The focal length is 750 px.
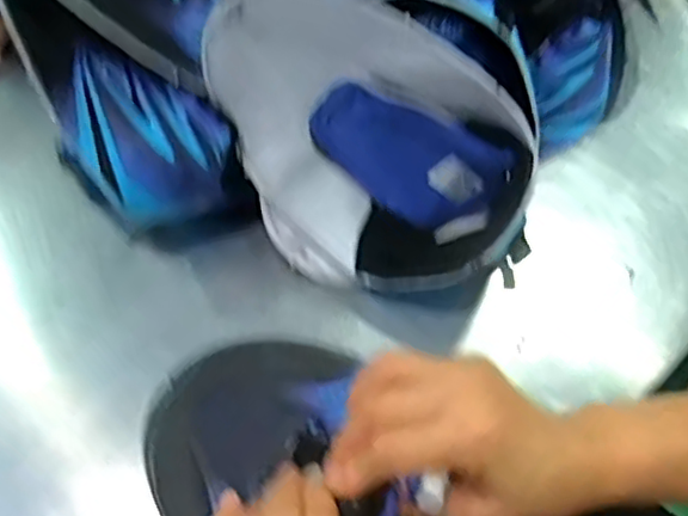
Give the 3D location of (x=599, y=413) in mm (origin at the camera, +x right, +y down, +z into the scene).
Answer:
(131, 80, 378)

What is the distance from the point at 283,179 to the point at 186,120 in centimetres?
7.0

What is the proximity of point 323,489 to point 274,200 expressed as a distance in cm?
19.4

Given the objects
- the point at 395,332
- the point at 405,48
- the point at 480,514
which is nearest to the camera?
the point at 480,514

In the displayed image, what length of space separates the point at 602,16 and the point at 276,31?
243 millimetres

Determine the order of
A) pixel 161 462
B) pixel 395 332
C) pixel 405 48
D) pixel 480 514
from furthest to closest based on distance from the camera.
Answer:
pixel 395 332 → pixel 161 462 → pixel 405 48 → pixel 480 514

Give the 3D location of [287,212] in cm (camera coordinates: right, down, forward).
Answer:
(-3.7, -3.0, 48.5)

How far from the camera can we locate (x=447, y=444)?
13.38 inches

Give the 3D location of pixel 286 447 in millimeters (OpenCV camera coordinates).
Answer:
(-33, 109, 435)

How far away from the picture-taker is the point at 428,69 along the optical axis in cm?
39.1

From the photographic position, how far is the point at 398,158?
0.457 m

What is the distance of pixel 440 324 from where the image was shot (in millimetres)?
481

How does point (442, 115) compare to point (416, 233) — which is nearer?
point (442, 115)

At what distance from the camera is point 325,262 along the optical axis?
1.592 ft

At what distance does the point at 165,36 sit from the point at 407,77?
0.460 ft

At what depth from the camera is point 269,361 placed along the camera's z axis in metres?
0.463

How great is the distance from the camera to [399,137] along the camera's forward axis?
44.9 centimetres

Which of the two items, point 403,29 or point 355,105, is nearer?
point 403,29

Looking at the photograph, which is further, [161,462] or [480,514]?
[161,462]

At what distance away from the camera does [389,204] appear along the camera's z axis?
47.3cm

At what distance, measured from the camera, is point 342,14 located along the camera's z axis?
1.251ft

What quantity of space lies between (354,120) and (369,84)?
3.2 cm

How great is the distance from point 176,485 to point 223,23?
0.257 meters
